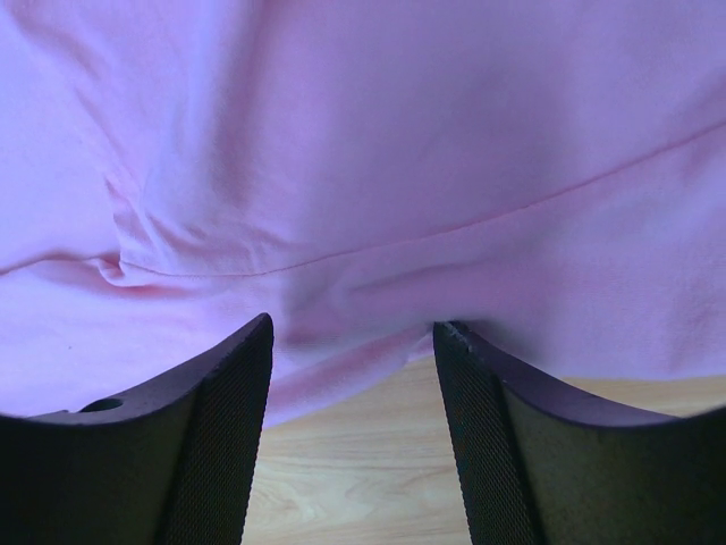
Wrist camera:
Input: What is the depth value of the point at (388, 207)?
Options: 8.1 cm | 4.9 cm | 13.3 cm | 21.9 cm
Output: 13.3 cm
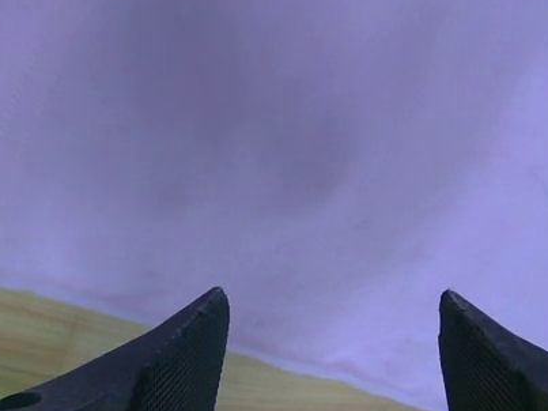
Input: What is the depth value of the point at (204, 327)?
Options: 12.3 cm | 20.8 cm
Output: 12.3 cm
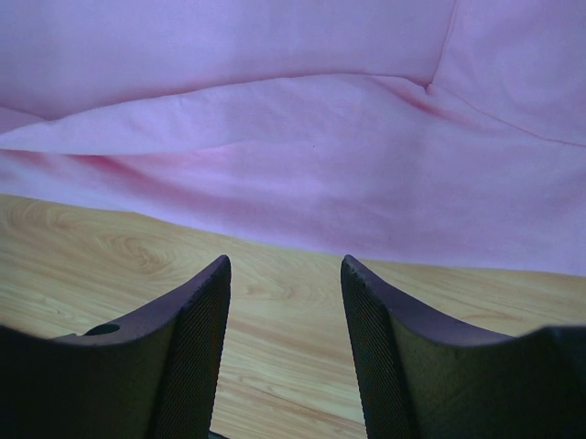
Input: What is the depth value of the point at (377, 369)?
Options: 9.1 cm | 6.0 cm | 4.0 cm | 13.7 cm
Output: 9.1 cm
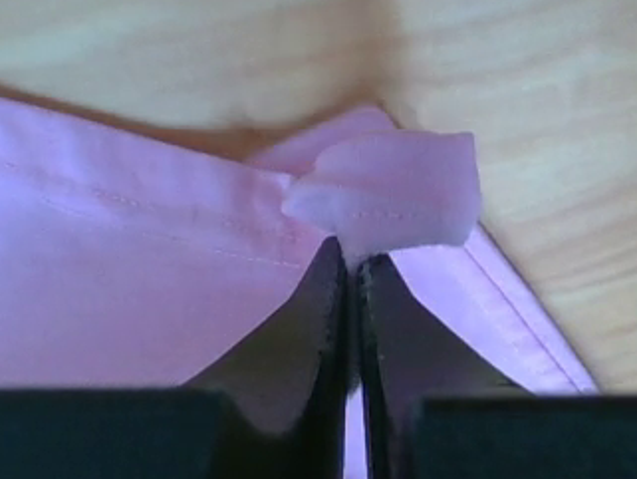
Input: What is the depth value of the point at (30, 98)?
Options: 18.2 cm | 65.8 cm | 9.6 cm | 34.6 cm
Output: 18.2 cm
